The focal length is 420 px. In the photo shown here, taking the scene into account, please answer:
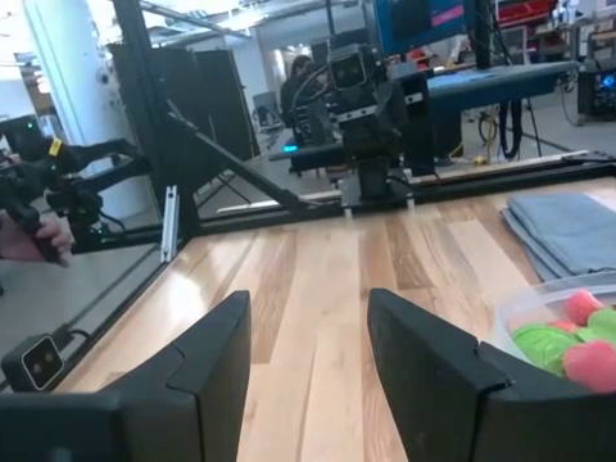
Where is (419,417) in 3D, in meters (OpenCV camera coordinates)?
(0.020, 0.035, 0.079)

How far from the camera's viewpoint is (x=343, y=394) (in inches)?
13.62

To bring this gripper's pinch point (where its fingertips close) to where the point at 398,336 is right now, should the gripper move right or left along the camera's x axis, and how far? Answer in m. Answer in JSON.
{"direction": "right", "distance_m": 0.018}

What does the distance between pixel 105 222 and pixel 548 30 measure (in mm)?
5266

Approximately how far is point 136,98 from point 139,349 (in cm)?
46.7

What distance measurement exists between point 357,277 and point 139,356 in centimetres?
27.6

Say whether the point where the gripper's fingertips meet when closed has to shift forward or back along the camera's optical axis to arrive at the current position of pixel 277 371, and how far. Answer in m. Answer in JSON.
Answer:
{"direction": "forward", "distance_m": 0.276}

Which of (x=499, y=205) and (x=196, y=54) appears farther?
(x=196, y=54)

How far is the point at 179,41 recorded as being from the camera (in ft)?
14.959

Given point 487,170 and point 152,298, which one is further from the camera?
point 487,170

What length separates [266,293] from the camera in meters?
0.536

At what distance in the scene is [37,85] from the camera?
4.191 m

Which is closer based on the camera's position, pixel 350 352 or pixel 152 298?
pixel 350 352

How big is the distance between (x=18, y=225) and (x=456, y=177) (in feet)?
2.454

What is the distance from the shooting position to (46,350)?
0.411 metres

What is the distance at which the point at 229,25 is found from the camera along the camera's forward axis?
4630 millimetres

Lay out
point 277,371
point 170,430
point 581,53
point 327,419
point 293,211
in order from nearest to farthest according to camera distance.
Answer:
1. point 170,430
2. point 327,419
3. point 277,371
4. point 293,211
5. point 581,53

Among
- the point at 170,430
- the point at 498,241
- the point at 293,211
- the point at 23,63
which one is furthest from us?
the point at 23,63

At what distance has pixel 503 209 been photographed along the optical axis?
0.631 m

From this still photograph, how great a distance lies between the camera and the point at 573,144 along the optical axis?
407.0 cm

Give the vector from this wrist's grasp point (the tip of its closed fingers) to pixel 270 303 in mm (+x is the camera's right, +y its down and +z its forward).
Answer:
(-48, 70, 399)

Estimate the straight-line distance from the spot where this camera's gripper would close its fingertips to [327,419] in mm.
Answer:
249

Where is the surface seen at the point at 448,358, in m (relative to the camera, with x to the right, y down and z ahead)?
(0.023, 0.021, 0.069)

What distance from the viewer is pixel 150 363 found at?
0.064 meters

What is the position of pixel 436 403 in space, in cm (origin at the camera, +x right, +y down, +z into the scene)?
(2.2, 2.9, 7.2)

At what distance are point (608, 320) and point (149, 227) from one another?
0.760m

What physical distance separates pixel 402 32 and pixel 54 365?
3.763ft
